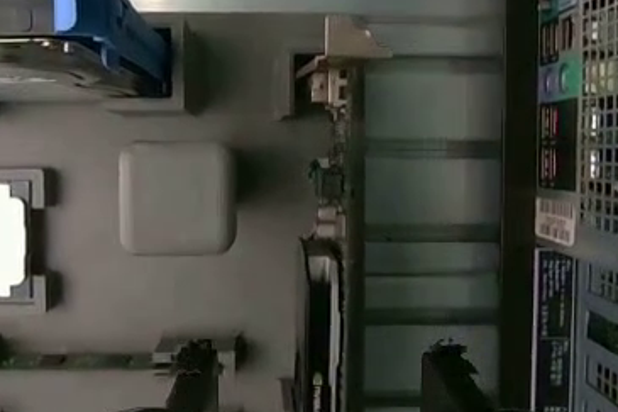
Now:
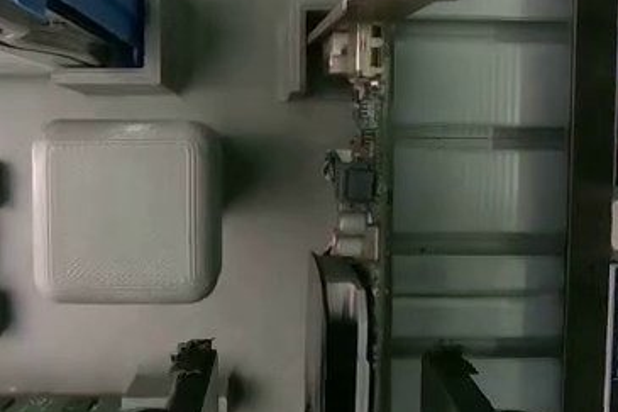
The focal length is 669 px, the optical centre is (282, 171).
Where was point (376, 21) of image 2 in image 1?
[343, 67]
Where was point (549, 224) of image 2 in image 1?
[488, 217]
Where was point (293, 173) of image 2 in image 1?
[286, 178]
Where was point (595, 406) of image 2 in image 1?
[525, 360]
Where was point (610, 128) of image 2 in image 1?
[534, 141]
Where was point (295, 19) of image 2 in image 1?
[286, 60]
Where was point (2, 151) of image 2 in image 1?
[58, 161]
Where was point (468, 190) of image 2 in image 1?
[425, 190]
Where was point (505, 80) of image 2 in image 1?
[453, 103]
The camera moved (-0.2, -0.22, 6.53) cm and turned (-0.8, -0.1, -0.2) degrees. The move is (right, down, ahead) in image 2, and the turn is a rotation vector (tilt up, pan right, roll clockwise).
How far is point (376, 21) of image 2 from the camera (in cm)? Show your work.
In image 1: (343, 67)
Lens distortion: small
With the camera's turn undone = (343, 67) rotated by (0.8, 0.1, 0.2) degrees = (345, 58)
Disparity in y = 58 - 21 = 37 px
Pixels from centre = 58 - 171 = -113 px
Depth = (focal length * move down - pixels from centre * move ahead) / disparity = (669 * (-0.22) - (-113) * 6.53) / 37 = (-147.18 - (-737.89)) / 37 = 590.71 / 37 = 16.0 cm
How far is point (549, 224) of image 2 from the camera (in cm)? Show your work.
In image 1: (488, 217)
Lens distortion: small
With the camera's turn undone = (488, 217) rotated by (0.8, 0.1, 0.2) degrees = (489, 208)
Disparity in x = 489 - 549 = -60 px
Pixels from centre = 489 - 282 = 207 px
Depth = (focal length * move right - pixels from centre * move ahead) / disparity = (669 * (-0.2) - 207 * 6.53) / (-60) = (-133.8 - 1351.71) / (-60) = -1485.51 / (-60) = 24.8 cm
